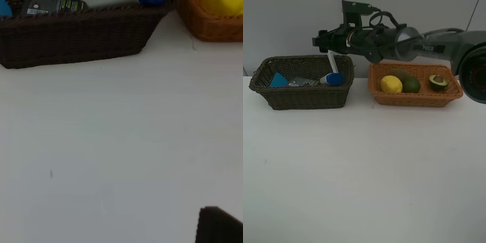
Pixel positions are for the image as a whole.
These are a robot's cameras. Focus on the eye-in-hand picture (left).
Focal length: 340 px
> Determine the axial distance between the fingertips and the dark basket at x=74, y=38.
0.416 meters.
